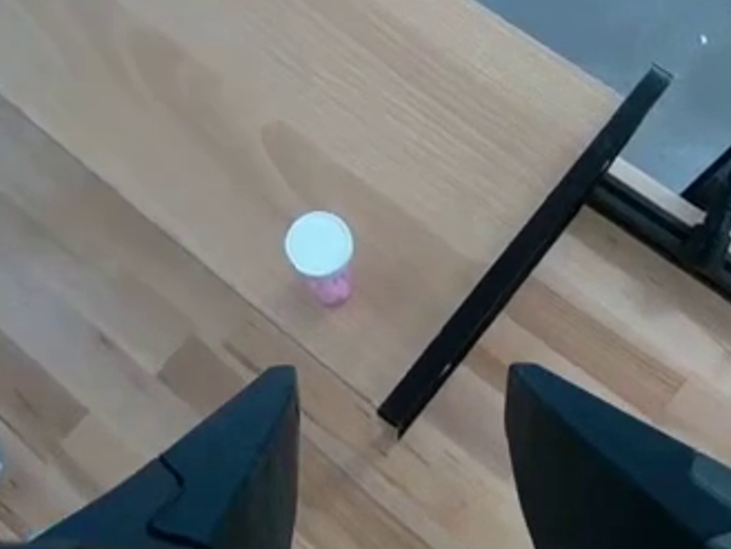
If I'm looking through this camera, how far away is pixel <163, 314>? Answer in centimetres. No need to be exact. 50 centimetres, roughly.
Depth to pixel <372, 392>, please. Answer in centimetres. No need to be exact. Roughly 33 centimetres from the viewpoint.
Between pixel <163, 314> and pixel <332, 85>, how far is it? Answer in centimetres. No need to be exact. That's roughly 22 centimetres.
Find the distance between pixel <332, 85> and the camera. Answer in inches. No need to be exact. Maybe 14 inches.
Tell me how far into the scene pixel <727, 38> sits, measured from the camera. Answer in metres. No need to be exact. Approximately 1.51 metres.
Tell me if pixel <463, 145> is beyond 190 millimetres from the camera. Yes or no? Yes.
